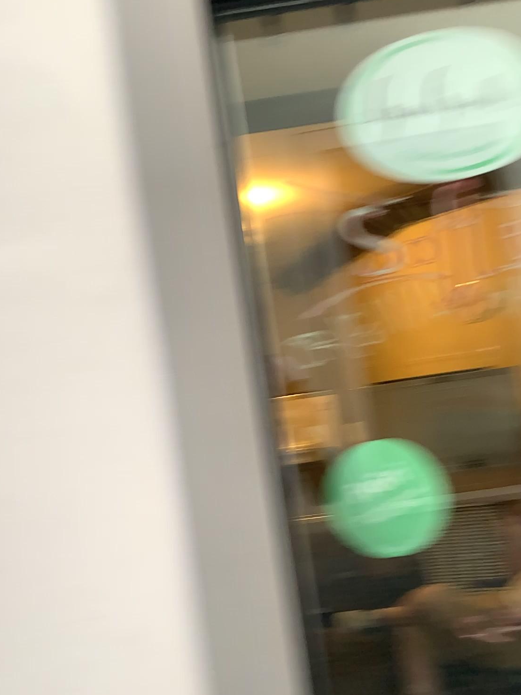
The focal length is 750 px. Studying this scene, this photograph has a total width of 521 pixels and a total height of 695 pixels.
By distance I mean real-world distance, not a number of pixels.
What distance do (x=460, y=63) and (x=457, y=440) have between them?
2.23m

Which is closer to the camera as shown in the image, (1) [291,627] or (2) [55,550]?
(2) [55,550]

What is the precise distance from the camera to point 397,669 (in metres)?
3.54

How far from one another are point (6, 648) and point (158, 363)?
0.64 m

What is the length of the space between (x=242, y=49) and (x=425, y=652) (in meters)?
2.44

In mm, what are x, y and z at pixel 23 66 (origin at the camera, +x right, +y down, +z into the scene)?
(-490, -581, 1544)

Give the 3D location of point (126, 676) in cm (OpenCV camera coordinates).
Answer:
(-26, 64, 148)

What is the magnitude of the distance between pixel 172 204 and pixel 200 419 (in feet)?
1.42

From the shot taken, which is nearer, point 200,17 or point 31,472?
point 31,472

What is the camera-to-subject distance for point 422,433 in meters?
3.76

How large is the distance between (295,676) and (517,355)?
3027 mm

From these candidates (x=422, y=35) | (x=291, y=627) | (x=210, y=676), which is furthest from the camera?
(x=422, y=35)

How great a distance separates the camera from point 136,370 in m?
1.51

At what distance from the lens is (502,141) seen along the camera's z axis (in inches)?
72.7

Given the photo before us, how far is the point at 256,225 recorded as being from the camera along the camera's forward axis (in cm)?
466

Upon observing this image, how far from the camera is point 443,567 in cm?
368

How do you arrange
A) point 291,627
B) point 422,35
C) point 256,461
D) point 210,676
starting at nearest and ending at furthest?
point 210,676
point 256,461
point 291,627
point 422,35

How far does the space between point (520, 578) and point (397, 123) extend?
212 centimetres

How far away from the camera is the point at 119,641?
1480 mm

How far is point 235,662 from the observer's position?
1.46 m

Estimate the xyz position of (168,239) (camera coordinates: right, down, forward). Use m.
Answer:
(-0.18, -0.22, 1.50)

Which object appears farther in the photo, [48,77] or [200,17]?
[200,17]

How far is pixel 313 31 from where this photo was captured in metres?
2.23
